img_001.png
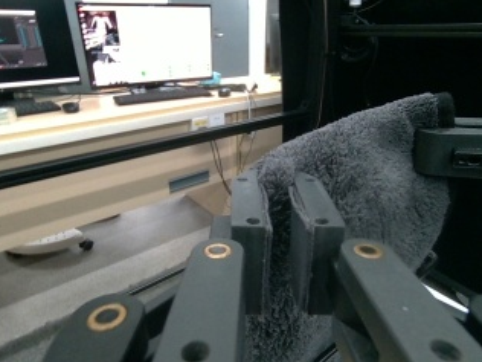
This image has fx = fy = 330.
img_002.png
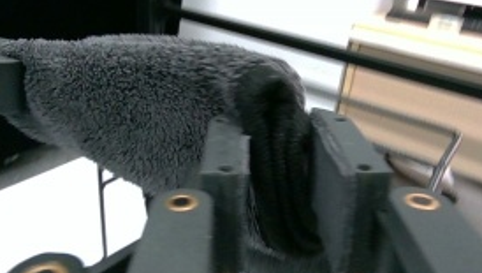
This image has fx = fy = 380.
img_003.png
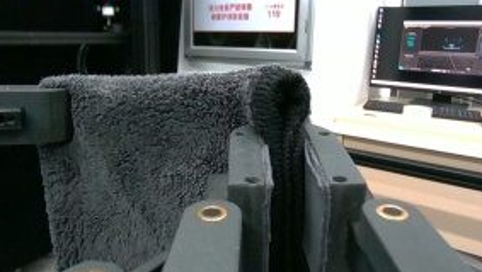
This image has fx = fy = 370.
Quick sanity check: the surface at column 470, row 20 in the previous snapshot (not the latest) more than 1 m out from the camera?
yes
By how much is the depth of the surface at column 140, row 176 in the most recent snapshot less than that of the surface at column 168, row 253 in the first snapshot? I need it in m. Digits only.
1.5
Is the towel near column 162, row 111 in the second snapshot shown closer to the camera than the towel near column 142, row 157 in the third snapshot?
yes
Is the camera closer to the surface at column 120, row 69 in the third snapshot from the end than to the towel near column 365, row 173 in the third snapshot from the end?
no
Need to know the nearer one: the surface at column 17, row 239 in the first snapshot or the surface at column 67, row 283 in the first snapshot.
surface at column 17, row 239 in the first snapshot
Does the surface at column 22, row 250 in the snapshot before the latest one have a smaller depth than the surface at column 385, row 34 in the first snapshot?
yes
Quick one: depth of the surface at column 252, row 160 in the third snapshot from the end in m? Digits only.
1.7
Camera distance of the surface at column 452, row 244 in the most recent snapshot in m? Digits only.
1.3
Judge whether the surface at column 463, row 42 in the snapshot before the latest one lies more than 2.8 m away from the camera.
no
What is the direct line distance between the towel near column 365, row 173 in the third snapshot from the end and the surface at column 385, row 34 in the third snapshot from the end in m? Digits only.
1.2
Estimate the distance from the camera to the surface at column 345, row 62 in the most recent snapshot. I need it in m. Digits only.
1.5
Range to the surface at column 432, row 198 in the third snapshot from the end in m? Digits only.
0.2
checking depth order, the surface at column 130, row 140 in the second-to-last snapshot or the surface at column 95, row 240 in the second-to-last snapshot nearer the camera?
surface at column 130, row 140 in the second-to-last snapshot
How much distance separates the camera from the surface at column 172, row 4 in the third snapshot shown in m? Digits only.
1.5
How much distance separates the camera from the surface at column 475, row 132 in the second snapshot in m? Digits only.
1.2
